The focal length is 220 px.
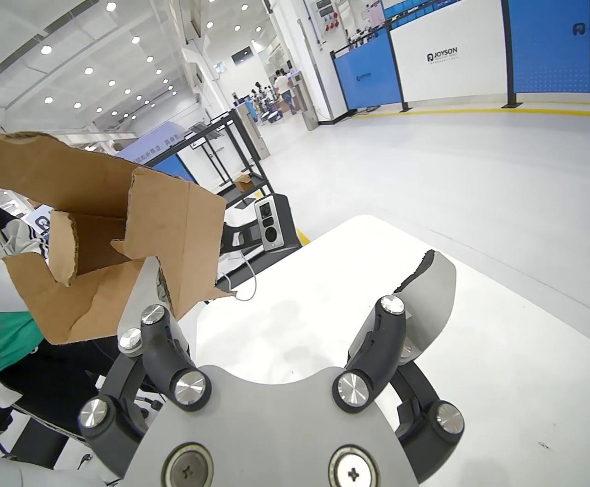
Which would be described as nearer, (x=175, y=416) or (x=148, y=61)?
(x=175, y=416)

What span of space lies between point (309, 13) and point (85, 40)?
12.227ft

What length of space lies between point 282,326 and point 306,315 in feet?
0.20

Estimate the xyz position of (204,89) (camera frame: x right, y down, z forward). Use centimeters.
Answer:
(-159.2, -358.9, 499.4)

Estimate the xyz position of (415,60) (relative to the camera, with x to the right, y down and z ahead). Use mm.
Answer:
(1808, -2334, 2513)

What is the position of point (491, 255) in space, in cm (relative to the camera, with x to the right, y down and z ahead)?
(112.7, 5.2, 104.4)

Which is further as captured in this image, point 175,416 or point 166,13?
point 166,13

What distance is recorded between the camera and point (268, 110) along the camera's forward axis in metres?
5.34

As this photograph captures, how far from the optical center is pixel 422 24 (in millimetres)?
2163

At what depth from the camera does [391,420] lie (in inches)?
11.18

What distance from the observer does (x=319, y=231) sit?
1.90 m

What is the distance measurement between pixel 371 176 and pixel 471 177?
33.81 inches

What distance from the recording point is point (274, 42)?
4.80 meters

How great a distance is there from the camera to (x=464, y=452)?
0.741 feet

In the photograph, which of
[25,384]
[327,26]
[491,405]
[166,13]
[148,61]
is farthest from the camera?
[148,61]

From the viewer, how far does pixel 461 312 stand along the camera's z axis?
33.6cm

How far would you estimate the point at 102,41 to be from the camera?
11.688 ft

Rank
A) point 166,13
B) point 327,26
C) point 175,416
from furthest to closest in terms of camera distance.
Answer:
point 166,13, point 327,26, point 175,416

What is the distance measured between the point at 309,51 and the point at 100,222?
187.26 inches

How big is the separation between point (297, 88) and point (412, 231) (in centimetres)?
410.3

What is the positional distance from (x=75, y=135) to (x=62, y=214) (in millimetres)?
6667

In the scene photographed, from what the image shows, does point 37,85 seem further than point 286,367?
Yes

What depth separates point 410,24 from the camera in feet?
7.47
